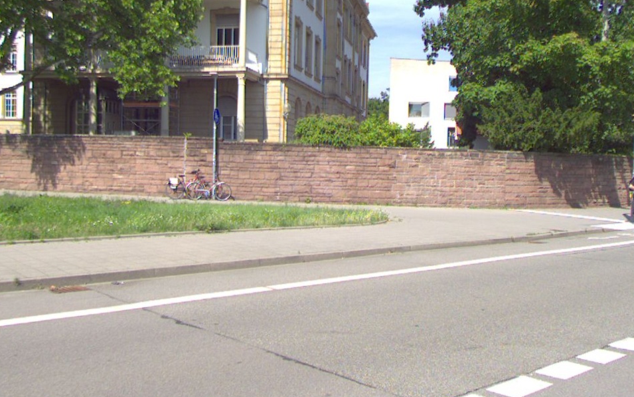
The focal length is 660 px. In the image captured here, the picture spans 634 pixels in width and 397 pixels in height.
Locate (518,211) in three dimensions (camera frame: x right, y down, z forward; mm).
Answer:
(7382, 459, 24991)

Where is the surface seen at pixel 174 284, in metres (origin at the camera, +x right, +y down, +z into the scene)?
(-1.94, 1.12, 8.90)

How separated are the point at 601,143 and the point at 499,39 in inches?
280

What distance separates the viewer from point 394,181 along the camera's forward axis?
25.9 meters

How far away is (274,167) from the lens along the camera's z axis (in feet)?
82.4

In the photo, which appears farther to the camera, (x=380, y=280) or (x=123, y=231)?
(x=123, y=231)

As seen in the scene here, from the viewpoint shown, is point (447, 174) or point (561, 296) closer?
point (561, 296)

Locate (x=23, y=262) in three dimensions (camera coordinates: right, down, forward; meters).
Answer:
(-4.25, 0.89, 9.30)

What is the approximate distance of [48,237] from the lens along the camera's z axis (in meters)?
11.5

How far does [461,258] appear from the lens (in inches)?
495

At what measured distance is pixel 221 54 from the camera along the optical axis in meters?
35.6

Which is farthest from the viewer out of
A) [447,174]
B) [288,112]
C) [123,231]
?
[288,112]

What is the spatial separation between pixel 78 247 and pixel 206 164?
14317 millimetres

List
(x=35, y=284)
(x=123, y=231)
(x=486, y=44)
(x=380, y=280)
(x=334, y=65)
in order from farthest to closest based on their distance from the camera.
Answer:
(x=334, y=65) > (x=486, y=44) > (x=123, y=231) > (x=380, y=280) > (x=35, y=284)

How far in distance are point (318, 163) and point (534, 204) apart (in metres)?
9.60

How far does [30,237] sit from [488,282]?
767 centimetres

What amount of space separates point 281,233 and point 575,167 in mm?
19557

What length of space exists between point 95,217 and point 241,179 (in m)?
10.8

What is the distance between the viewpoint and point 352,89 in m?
57.6

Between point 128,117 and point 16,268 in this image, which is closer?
point 16,268

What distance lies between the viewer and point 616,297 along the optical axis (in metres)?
8.72

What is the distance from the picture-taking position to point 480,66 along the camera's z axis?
30.5 meters

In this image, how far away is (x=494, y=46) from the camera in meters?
30.8
